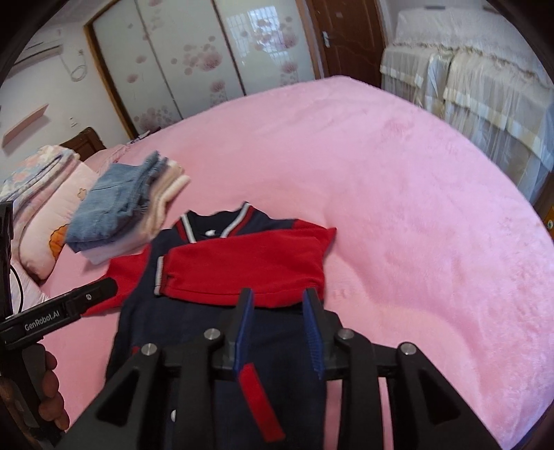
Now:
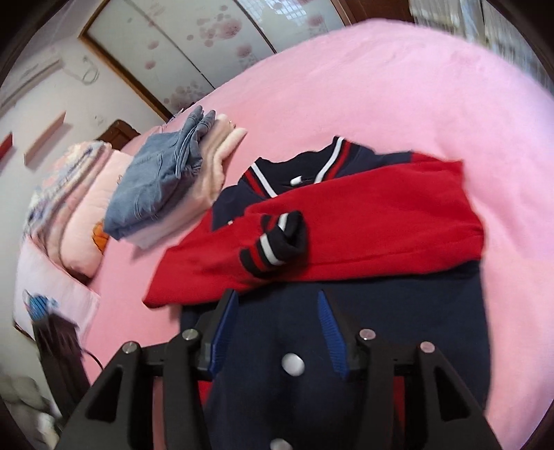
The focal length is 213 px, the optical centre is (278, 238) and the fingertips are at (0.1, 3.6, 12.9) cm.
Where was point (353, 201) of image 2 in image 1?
[239, 254]
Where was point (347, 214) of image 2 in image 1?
[233, 263]
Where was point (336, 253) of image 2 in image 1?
[219, 288]
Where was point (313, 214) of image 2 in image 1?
[212, 260]
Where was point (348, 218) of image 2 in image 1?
[233, 265]
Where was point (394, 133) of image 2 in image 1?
[292, 201]
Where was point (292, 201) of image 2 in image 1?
[201, 249]
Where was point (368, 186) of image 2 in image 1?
[251, 244]
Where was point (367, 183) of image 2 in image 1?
[252, 242]
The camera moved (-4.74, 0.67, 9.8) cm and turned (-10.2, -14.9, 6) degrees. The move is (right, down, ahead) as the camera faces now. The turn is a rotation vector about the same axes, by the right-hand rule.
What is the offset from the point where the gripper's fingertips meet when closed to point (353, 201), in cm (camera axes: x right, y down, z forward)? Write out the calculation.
Match in image 1: (239, 254)
Lens distortion: too large to triangulate
Estimated depth: about 18.4 cm
Right of the camera: about 6.9 cm
Down from the camera: about -3.5 cm
Offset = (right, down, depth) - fingertips = (6.9, -3.5, 18.4) - (0.1, 3.6, 12.9) = (6.8, -7.1, 5.5) cm
Is that point where the fingertips would close? no
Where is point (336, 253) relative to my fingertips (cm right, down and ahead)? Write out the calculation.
Match in image 1: (219, 288)
Lens distortion: too large to triangulate
Estimated depth: about 17.3 cm
Right of the camera: about 4.9 cm
Down from the camera: about 1.2 cm
Offset = (right, down, depth) - fingertips = (4.9, 1.2, 17.3) - (0.1, 3.6, 12.9) = (4.8, -2.4, 4.4) cm
Is that point where the fingertips would close? no
